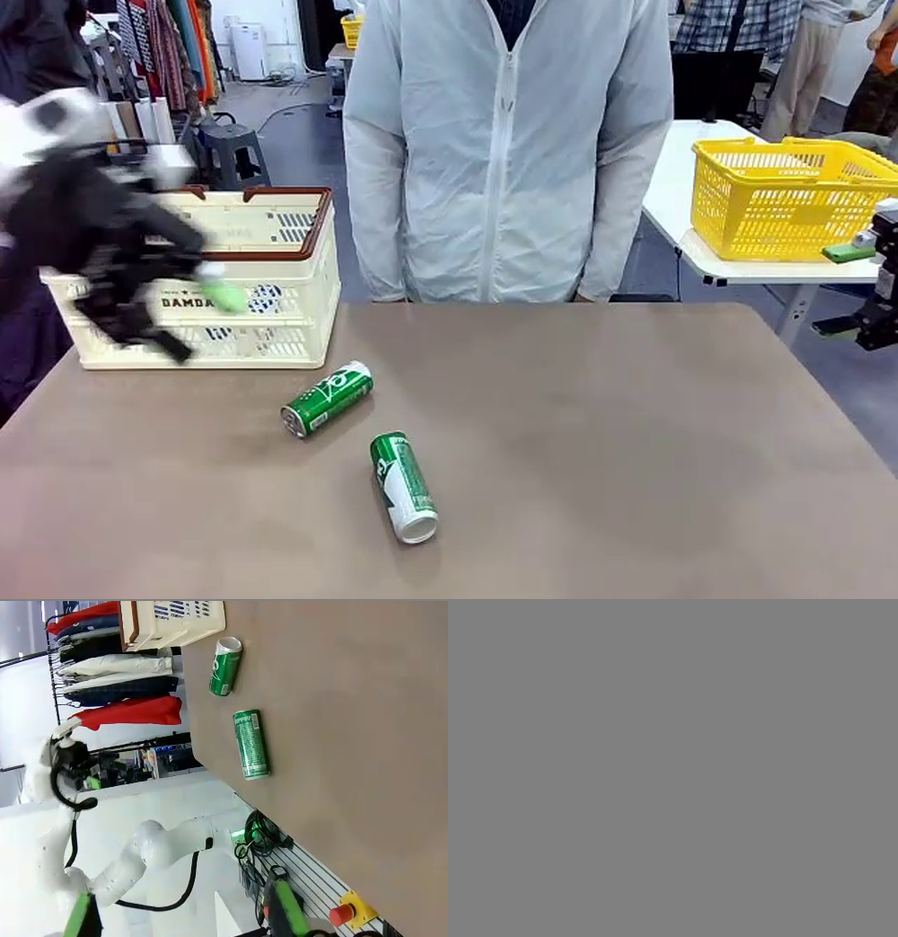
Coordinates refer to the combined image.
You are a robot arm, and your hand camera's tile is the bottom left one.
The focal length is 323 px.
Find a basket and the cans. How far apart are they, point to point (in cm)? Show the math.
Basket: pixel (173, 605), depth ≈ 61.5 cm
Cans: pixel (225, 666), depth ≈ 63.1 cm
Difference in the image plane ≈ 18.0 cm
Depth difference = 63.1 − 61.5 = 1.6 cm
Distance = √(difference in the image plane² + depth difference²) = √(18.0² + 1.6²) = 18.1 cm
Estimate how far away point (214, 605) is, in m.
0.636
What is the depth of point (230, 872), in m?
2.494
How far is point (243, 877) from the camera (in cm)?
125.0
